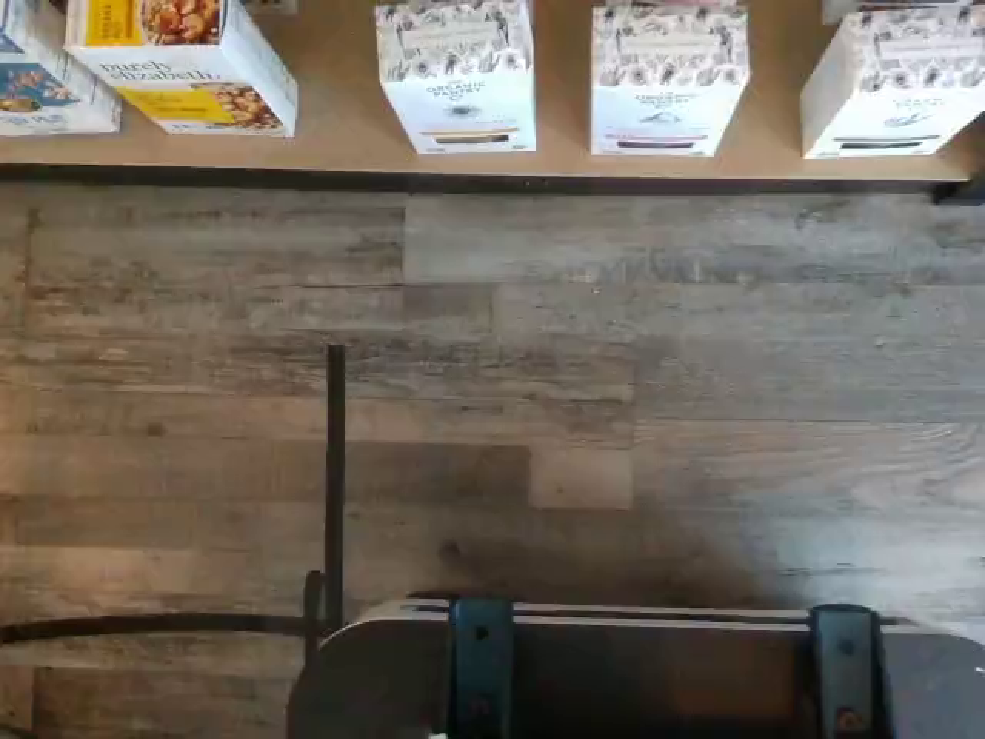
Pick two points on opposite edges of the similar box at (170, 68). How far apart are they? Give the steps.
Physical span ≈ 17.4 cm
Endpoints: (90, 68), (285, 68)
Span in the image = 285 - 90 = 195 px
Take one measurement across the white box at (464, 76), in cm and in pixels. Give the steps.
Physical span ≈ 12.3 cm
Endpoints: (380, 79), (533, 75)
Span in the image = sqrt((533 - 380)^2 + (79 - 75)^2) = 153 px
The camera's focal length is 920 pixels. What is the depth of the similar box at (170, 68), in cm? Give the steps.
Distance from the camera = focal length * physical span / span in the image = 920 * 17.4 / 195 = 82.1 cm
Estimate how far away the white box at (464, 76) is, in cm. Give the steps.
Distance from the camera = focal length * physical span / span in the image = 920 * 12.3 / 153 = 74.0 cm
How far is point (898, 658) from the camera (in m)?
0.601
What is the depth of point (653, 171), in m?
0.913
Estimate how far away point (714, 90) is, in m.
0.737
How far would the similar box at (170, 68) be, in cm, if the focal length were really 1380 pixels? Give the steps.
Distance from the camera = focal length * physical span / span in the image = 1380 * 17.4 / 195 = 123.1 cm
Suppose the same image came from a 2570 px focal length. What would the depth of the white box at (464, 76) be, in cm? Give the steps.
Distance from the camera = focal length * physical span / span in the image = 2570 * 12.3 / 153 = 206.6 cm
